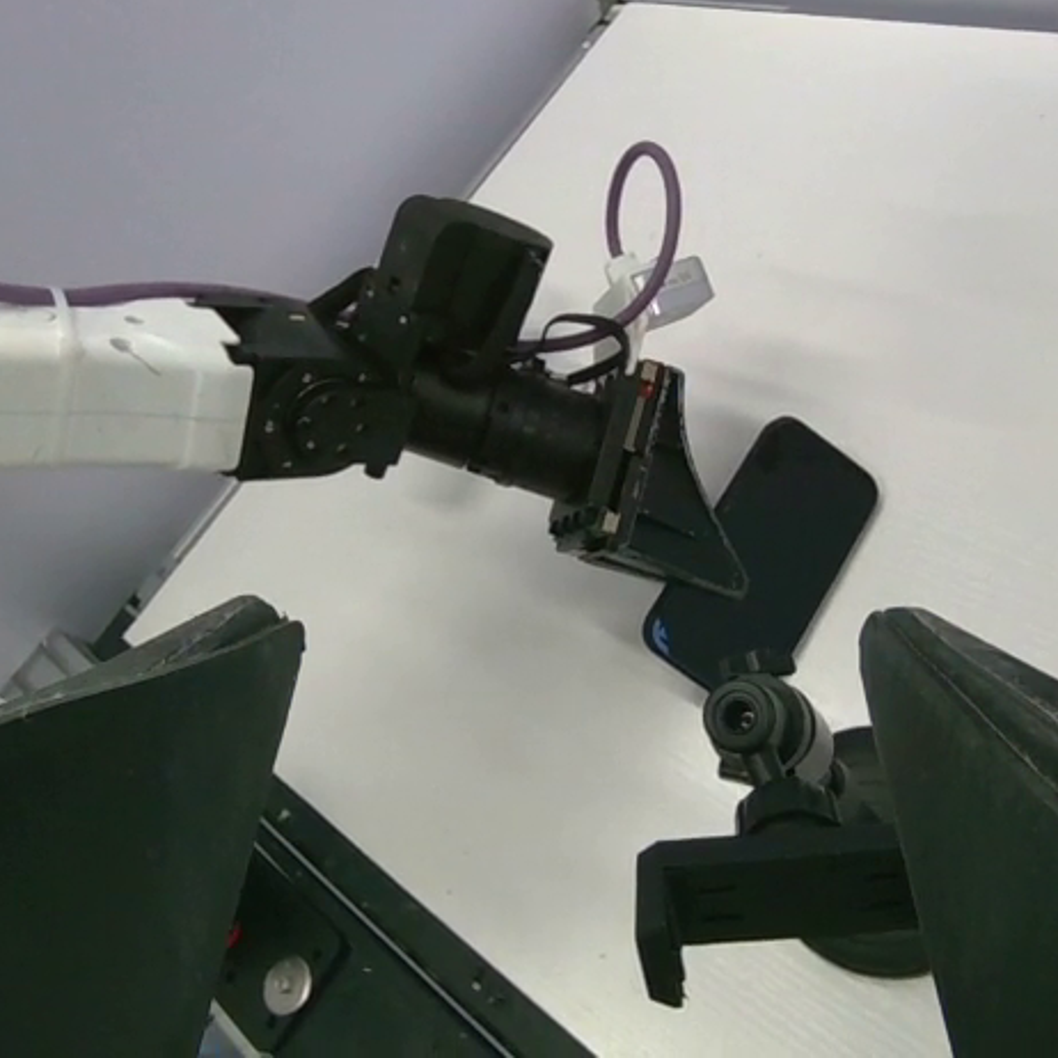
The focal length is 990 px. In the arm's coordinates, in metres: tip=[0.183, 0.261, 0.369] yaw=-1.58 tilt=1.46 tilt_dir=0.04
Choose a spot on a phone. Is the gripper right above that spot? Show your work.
Phone: at (798, 498)
Going straight down, the gripper lands at: (759, 813)
Gap right in the picture ≈ -0.019 m (as if seen from straight overhead; perspective puts the point's pixel right of the landing spot)
Gap up in the picture ≈ 0.243 m
Picture right, in the arm's axes = (cos(yaw), sin(yaw)) = (cos(-1.58), sin(-1.58)) = (-0.009, -1.000)
Picture up, in the arm's axes = (-sin(yaw), cos(yaw)) = (1.000, -0.009)
Move = gap right * picture right + gap up * picture up = -0.019 * (-0.009, -1.000) + 0.243 * (1.000, -0.009) = (0.243, 0.017) m
Goal = tip + move = (0.183, 0.261) + (0.243, 0.017) = (0.426, 0.278) m
Length of the move = sqrt(0.243^2 + 0.017^2) = 0.244 m
Lined up (within 0.02 m)? 0.244 >= 0.02, so no
